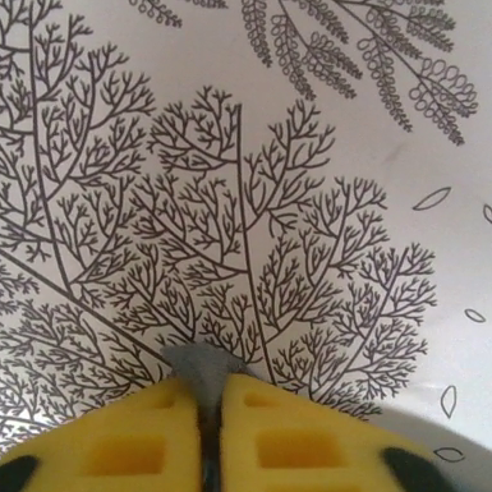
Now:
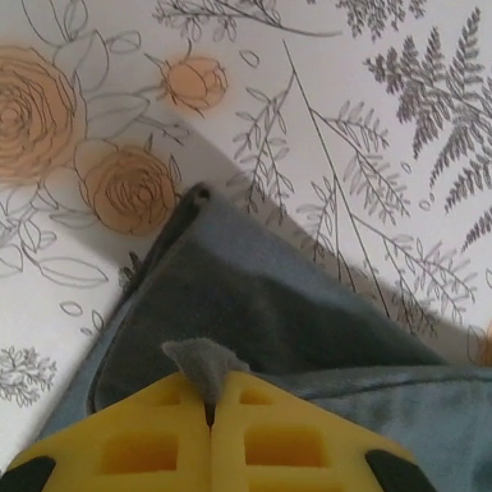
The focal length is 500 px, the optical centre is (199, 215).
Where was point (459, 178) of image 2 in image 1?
out of view
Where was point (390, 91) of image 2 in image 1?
out of view
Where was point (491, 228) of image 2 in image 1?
out of view
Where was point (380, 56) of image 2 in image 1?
out of view
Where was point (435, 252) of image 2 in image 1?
out of view
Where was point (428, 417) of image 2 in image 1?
out of view
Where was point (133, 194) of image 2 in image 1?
out of view
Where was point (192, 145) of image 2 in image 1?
out of view
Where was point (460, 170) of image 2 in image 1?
out of view
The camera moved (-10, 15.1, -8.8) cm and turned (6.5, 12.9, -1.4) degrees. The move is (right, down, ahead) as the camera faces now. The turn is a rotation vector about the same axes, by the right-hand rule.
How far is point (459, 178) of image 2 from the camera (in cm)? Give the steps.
In image 1: out of view, so can't triangulate
Estimated depth: about 19.1 cm
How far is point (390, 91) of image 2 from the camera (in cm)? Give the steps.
In image 1: out of view, so can't triangulate
Estimated depth: about 17.8 cm
